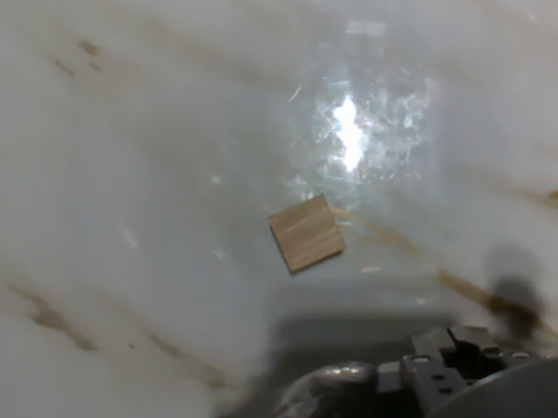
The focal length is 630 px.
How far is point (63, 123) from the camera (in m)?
0.334
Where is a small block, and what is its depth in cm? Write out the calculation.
Pixel: (305, 226)
Opposite edges: (278, 246), (334, 221)
Apparent span = sqrt((334 - 278)**2 + (246 - 221)**2) = 61 px
Actual span ~ 3.3 cm
Distance from the camera = focal length * actual span / apparent span = 630 * 3.3 / 61 = 34.1 cm
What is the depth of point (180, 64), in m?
0.336
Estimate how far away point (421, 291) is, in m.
0.336
